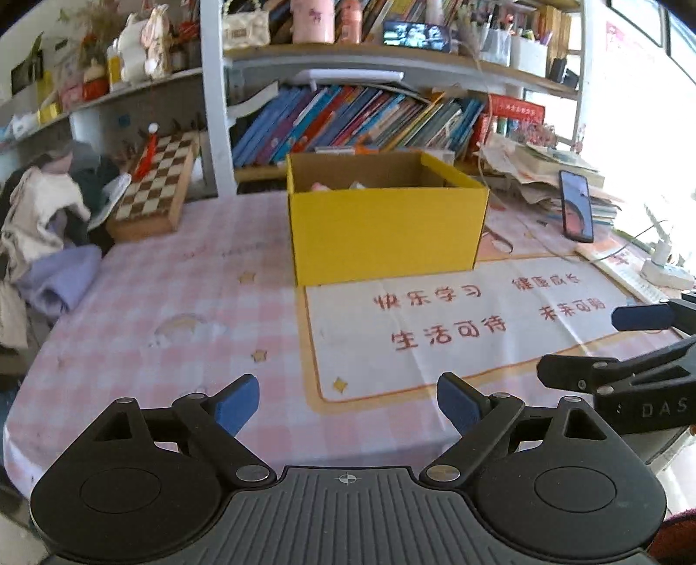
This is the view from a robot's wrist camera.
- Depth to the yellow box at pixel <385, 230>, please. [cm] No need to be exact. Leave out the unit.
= 36
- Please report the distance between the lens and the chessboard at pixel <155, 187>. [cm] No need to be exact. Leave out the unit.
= 51
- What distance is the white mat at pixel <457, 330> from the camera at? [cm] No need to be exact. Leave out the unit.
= 33
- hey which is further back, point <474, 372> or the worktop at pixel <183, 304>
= worktop at pixel <183, 304>
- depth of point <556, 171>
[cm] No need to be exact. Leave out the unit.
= 56
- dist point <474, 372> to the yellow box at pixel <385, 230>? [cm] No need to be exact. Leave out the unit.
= 18
